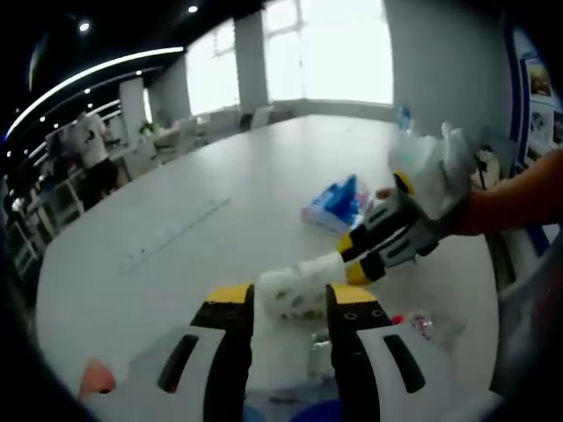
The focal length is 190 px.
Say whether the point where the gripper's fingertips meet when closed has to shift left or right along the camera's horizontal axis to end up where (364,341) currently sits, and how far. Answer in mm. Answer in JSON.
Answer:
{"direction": "right", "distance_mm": 33}

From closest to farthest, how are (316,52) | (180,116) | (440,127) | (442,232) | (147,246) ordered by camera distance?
(442,232)
(147,246)
(440,127)
(316,52)
(180,116)

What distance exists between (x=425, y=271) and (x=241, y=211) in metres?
0.35

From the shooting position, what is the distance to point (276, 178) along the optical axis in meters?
0.49

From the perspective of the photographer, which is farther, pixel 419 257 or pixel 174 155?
pixel 174 155

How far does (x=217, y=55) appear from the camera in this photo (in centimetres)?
243.1

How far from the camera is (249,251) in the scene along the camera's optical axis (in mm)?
275

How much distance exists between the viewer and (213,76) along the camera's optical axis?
2.75 metres

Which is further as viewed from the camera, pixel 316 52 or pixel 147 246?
pixel 316 52

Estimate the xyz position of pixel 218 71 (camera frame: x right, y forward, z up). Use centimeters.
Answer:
(-131.9, 263.2, 250.8)

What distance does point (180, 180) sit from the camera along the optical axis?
0.55 metres

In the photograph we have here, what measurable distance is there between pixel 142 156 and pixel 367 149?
290.1cm

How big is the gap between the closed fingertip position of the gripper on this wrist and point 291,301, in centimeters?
4.9

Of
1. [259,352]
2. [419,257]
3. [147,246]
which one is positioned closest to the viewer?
[259,352]

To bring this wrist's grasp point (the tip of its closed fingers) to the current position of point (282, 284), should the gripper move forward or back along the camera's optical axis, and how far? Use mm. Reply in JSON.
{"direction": "forward", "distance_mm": 40}

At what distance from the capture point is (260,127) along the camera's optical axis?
126.0 cm

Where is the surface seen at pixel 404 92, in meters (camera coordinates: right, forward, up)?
(1.251, 1.470, 1.237)

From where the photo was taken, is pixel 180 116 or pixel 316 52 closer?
pixel 316 52

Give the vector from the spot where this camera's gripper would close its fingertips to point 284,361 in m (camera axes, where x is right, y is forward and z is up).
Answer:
(-0.002, 0.014, -0.105)

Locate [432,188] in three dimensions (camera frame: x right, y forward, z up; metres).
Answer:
(0.109, 0.111, 0.013)

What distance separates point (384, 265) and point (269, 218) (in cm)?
22.9

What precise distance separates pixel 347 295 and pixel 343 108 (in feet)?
7.76

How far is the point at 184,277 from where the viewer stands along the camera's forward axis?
0.758 ft

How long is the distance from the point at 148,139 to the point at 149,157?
0.30 meters

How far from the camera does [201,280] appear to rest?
0.751ft

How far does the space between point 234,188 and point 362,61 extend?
7.165 feet

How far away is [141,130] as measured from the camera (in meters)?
2.16
